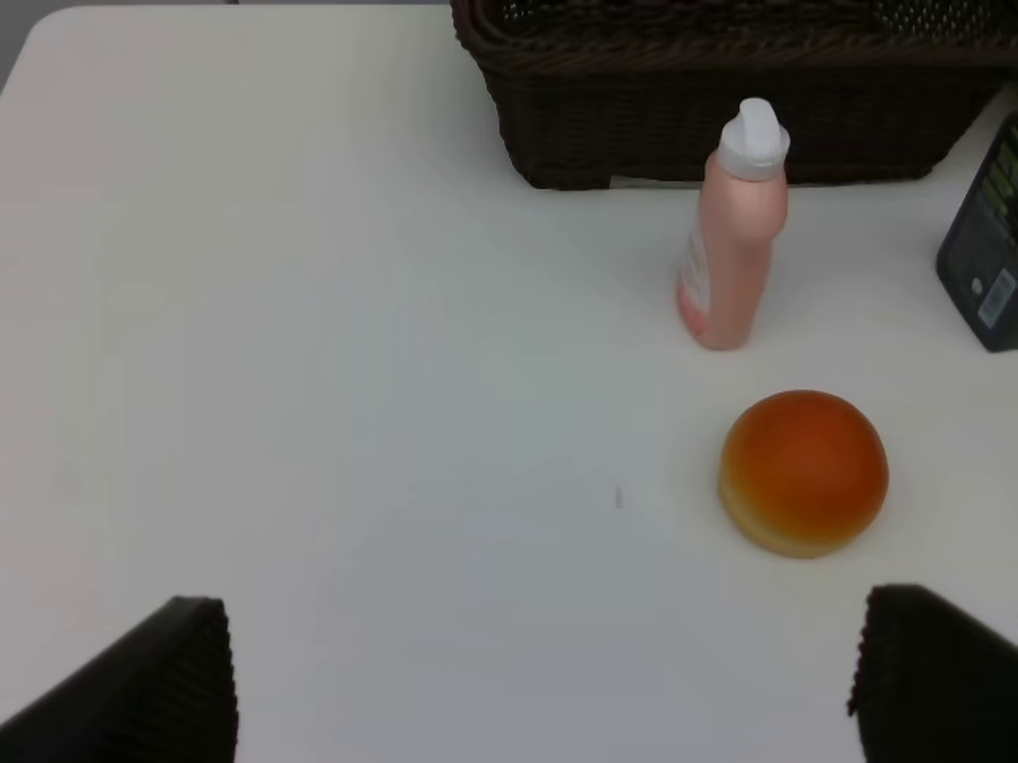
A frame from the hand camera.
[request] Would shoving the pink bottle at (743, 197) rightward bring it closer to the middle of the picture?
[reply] No
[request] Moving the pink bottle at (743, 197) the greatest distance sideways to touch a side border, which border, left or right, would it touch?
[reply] Left
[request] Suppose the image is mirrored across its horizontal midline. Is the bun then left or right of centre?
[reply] Right
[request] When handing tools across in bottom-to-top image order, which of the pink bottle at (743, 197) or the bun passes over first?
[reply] The bun
